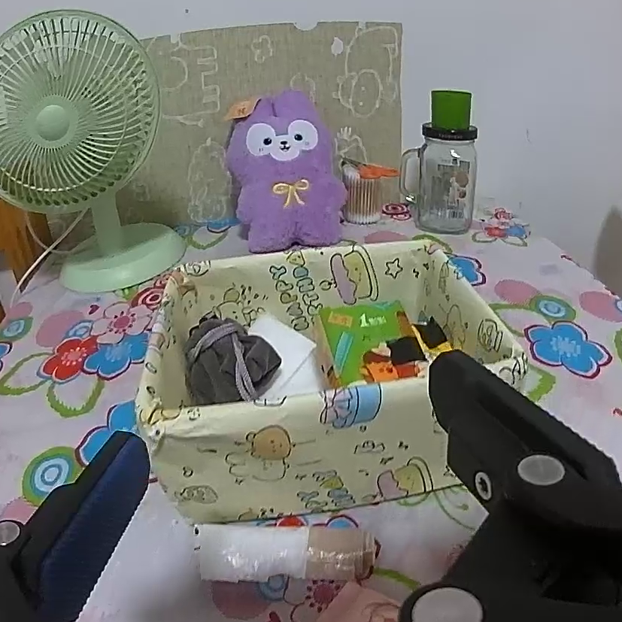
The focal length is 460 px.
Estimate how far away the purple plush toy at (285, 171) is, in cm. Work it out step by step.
True size ≈ 12.2 cm
Endpoints: (237, 181), (332, 163)
Size in the image = sqrt((332 - 237)^2 + (181 - 163)^2) = 97 px
Distance from the camera = focal length * true size / size in the image = 460 * 12.2 / 97 = 57.9 cm
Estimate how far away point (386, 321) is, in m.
0.269
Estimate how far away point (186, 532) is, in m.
0.245
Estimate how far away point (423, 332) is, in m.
0.307
